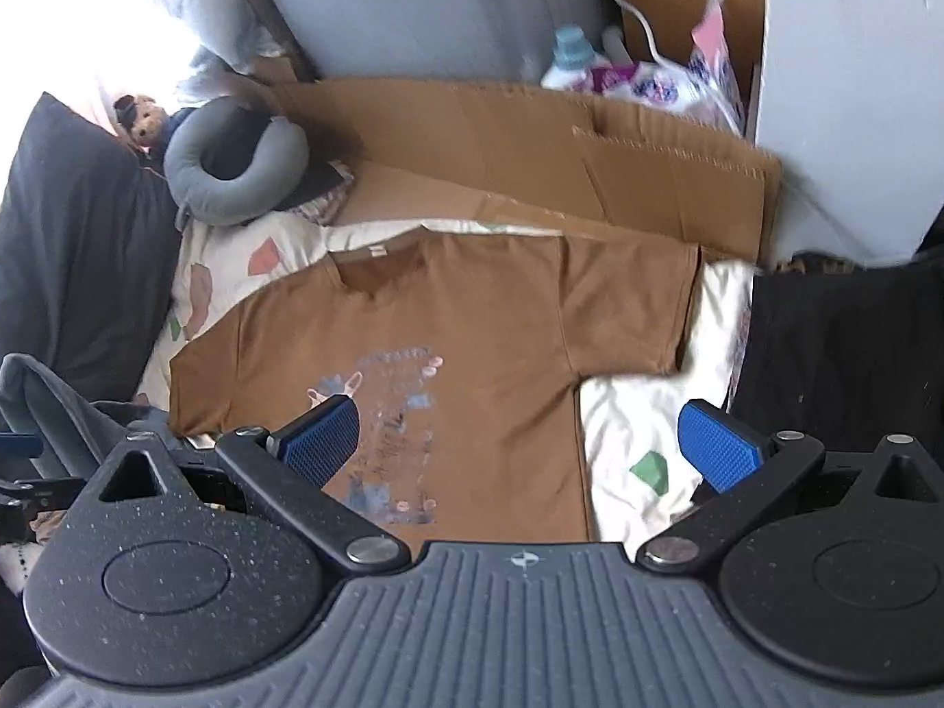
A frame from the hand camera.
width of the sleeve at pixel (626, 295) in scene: 16.9 centimeters
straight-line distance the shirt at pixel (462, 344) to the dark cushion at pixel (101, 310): 71.3 centimeters
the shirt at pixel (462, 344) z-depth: 67.8 centimeters
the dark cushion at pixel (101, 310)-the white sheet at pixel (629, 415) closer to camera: the white sheet
